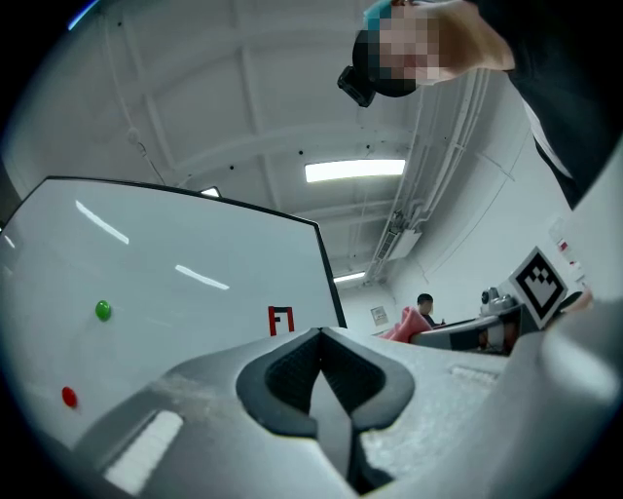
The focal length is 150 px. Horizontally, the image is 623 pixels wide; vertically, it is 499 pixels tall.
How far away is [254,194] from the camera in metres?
2.322

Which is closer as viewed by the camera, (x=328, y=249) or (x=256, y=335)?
(x=256, y=335)

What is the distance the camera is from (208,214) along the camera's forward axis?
31.9 cm

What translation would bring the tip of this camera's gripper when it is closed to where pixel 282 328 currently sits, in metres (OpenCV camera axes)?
(-0.066, 0.085, 0.141)

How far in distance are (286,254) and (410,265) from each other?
3926 mm

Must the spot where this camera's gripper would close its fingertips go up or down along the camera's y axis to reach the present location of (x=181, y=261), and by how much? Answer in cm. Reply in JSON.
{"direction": "up", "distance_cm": 3.8}

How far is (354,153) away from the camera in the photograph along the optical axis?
2043 mm

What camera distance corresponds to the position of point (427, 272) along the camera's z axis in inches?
110.76

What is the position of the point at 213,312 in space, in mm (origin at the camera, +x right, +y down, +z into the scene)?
(-168, 98, 210)

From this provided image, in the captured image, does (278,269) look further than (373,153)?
No

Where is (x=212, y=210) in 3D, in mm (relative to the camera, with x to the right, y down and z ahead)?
(-266, -114, 335)

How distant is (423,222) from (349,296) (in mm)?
2810

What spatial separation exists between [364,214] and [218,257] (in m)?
2.784

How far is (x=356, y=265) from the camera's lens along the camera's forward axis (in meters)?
4.047

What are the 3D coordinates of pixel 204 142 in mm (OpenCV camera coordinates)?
(-1572, -1592, 1538)

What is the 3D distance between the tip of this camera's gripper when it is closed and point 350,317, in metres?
4.321

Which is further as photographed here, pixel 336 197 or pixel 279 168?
pixel 336 197

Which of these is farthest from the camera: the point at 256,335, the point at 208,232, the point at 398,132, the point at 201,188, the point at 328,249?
the point at 328,249

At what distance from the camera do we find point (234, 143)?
1.653m

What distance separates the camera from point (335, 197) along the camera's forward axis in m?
2.587

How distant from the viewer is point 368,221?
2.958 metres

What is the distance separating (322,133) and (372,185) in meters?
1.267

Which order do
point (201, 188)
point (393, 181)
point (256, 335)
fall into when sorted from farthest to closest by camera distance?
point (393, 181), point (201, 188), point (256, 335)

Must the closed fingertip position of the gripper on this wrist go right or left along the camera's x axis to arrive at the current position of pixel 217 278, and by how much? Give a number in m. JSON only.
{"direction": "left", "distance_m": 0.190}

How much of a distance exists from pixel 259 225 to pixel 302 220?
16.0 centimetres

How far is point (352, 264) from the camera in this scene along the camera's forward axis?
13.229 ft

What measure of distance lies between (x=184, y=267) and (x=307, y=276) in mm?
264
